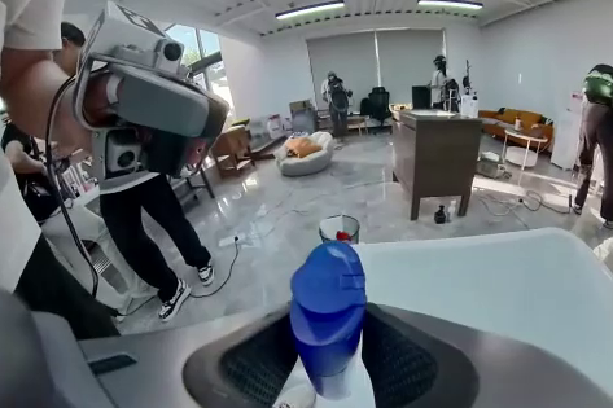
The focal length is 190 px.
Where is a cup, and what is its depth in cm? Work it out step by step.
Pixel: (337, 229)
Edges: (319, 226), (359, 229)
Span in pixels = √((359 − 319)² + (229 − 226)²) = 40 px
Physical span ≈ 24.3 cm
Depth = focal length × physical span / span in pixels = 190 × 24.3 / 40 = 115.4 cm
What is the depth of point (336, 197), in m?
2.000
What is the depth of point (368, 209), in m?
1.733
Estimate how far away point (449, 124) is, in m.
1.071
